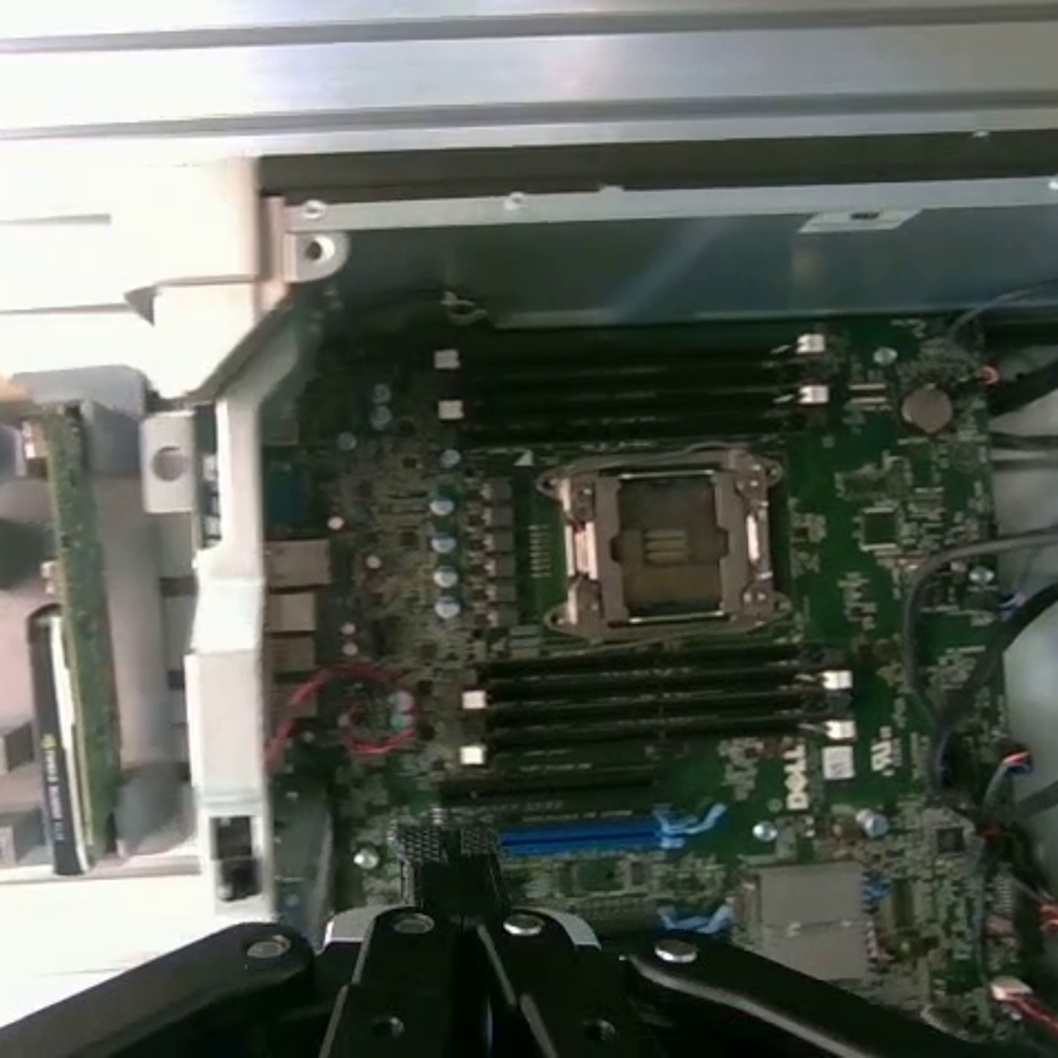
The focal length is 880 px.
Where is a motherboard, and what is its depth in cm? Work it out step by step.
Location: (586, 569)
Edges: (626, 329), (628, 937)
Apparent size = sqrt((628 - 626)^2 + (937 - 329)^2) = 608 px
Actual size: about 25.1 cm
Distance from the camera = focal length * actual size / apparent size = 880 * 25.1 / 608 = 36.3 cm
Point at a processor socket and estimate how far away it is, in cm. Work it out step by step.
Location: (664, 529)
Edges: (566, 551), (768, 538)
Apparent size = sqrt((768 - 566)^2 + (551 - 538)^2) = 202 px
Actual size: about 8.4 cm
Distance from the camera = focal length * actual size / apparent size = 880 * 8.4 / 202 = 36.6 cm
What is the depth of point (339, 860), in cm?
35.7
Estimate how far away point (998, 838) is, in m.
0.36
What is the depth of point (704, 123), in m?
0.38
